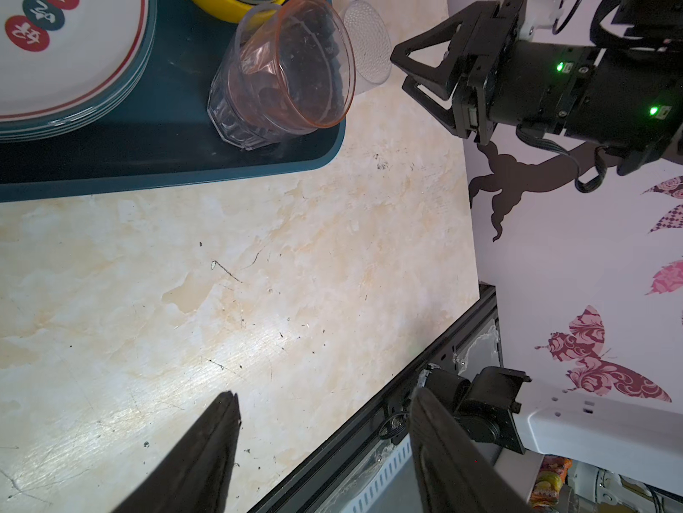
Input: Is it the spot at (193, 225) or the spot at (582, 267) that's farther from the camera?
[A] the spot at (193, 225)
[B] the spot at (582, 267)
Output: [B]
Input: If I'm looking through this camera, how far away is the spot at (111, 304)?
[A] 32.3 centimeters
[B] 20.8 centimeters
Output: [B]
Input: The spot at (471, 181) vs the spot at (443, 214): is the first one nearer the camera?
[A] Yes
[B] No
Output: [B]
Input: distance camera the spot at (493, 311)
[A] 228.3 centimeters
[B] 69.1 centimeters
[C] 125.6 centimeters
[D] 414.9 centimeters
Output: [B]
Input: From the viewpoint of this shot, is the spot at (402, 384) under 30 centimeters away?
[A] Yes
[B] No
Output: [B]
